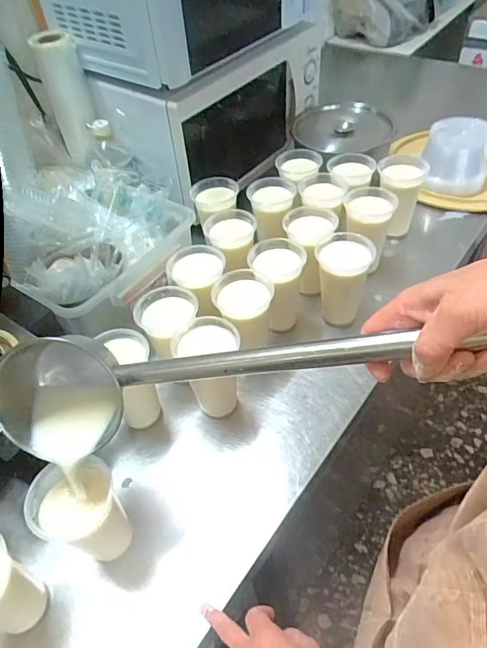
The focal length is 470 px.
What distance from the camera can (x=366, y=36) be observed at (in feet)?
5.57

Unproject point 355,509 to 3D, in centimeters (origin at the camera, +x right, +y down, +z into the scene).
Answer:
(32.6, 54.3, 136.1)

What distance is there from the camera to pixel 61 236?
0.79 metres

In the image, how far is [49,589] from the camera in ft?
1.78

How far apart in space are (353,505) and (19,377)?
1.18 meters

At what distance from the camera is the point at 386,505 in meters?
1.37

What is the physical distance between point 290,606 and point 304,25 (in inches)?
53.98

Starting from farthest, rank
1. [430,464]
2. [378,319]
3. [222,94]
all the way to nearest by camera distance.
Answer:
[430,464]
[222,94]
[378,319]

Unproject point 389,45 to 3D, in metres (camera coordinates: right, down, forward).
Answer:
(0.534, -1.023, 1.705)

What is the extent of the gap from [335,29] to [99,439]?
69.49 inches

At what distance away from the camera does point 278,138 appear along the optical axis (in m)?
1.05

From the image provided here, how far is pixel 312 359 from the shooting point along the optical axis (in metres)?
0.36

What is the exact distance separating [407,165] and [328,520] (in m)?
0.98

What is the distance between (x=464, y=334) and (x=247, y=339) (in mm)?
500

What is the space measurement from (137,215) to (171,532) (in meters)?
0.52

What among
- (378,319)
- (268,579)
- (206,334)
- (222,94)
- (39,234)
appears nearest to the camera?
(378,319)

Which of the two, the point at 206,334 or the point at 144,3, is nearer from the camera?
the point at 206,334

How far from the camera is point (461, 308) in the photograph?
294mm

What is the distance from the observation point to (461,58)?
167.8 cm

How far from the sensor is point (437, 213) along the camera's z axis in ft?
3.17

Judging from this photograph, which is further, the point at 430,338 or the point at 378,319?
the point at 378,319

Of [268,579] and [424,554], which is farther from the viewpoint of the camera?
[268,579]

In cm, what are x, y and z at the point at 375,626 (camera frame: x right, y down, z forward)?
(10.9, 25.0, 38.3)
